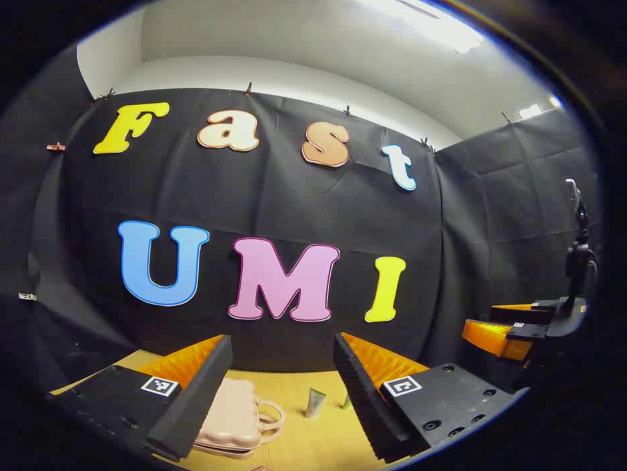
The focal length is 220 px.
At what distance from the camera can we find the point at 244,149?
0.71 meters

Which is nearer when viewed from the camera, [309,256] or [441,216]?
[309,256]

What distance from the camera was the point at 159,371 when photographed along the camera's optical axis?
66 mm

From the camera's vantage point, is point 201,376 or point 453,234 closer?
point 201,376

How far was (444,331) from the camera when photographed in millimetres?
830

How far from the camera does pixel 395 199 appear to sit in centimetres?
90.3

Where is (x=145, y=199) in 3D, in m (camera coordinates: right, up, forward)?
(-0.575, 0.147, 0.560)

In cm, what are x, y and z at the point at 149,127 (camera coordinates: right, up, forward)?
(-67.0, 53.0, 59.0)

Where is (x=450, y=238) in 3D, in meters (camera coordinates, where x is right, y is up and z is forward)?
(0.735, -0.014, 0.970)

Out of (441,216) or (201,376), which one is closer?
(201,376)

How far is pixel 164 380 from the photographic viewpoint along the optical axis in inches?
2.18

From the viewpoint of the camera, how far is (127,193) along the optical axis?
535 mm

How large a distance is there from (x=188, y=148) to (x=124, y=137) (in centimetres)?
35.3

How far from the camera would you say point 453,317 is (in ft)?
2.70

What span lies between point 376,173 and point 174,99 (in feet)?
3.39

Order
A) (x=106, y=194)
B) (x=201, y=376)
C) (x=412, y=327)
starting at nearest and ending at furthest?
1. (x=201, y=376)
2. (x=106, y=194)
3. (x=412, y=327)

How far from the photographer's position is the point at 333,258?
2.441 ft

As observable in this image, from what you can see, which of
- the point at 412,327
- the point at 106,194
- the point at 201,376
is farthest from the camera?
the point at 412,327

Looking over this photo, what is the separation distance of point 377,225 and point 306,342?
582 millimetres

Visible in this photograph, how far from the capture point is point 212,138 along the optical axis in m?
0.68

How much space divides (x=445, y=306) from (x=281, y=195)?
980 millimetres

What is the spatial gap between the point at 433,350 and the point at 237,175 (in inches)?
50.51

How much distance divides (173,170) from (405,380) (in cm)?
83.2
